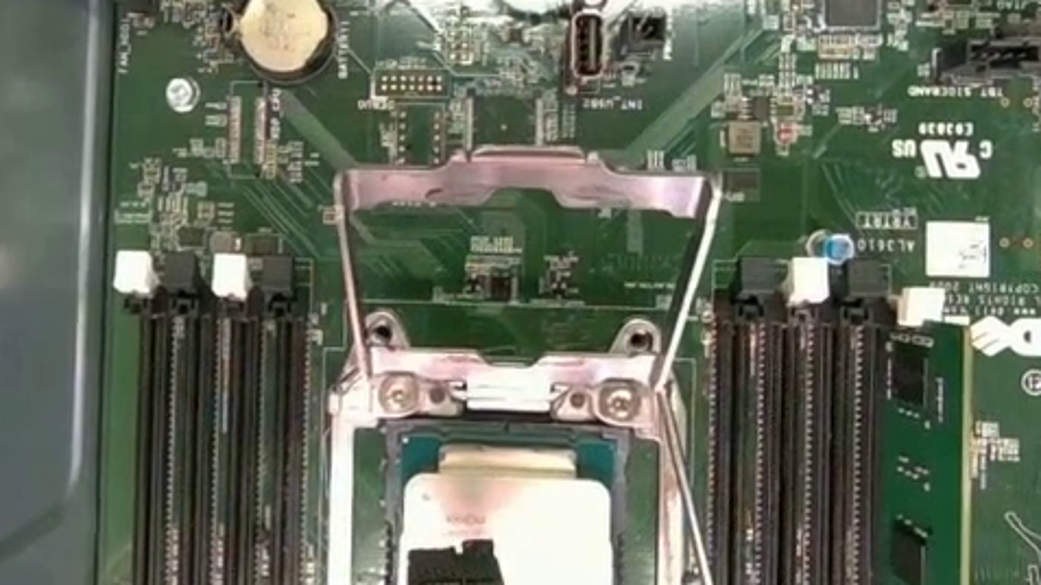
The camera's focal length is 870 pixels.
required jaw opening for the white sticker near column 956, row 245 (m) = 0.013
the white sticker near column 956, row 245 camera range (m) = 0.182
